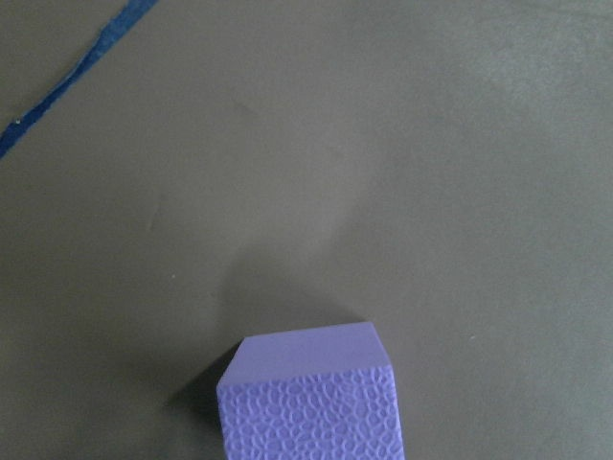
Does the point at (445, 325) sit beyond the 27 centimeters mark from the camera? No
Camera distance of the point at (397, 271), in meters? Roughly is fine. 0.21 meters
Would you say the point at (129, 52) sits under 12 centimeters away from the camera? No
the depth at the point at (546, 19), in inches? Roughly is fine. 8 inches
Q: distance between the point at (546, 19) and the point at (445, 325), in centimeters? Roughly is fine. 15 centimeters
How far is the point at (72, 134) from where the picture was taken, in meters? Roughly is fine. 0.21 meters
